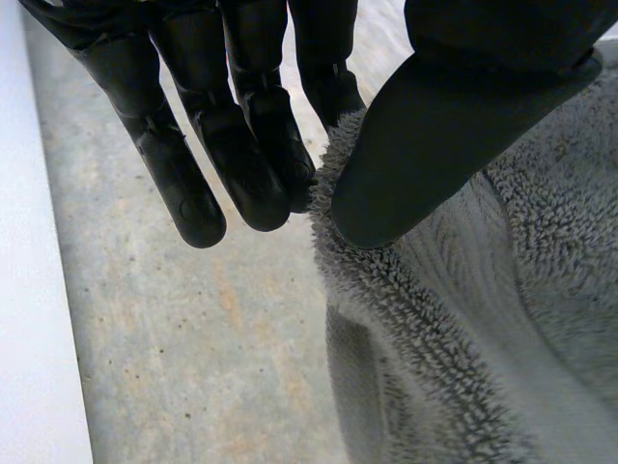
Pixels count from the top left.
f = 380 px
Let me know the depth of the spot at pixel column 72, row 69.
Roughly 72.5 centimeters

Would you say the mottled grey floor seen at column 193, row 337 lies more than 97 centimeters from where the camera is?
No

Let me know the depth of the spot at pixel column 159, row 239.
Roughly 58.1 centimeters

